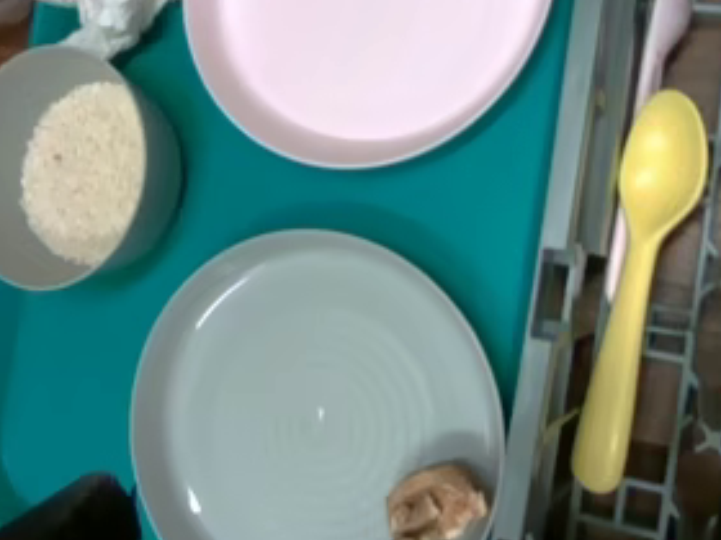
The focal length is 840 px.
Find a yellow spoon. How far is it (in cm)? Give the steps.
Pixel: (668, 150)
Edges: (584, 484), (682, 95)
Size in the image = sqrt((682 - 584)**2 + (484 - 95)**2) = 401 px
Real size ~ 15.3 cm
Distance from the camera = focal length * real size / size in the image = 840 * 15.3 / 401 = 32.0 cm
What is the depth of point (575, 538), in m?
0.341
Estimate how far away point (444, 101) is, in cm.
38.4
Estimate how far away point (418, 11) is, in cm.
39.2
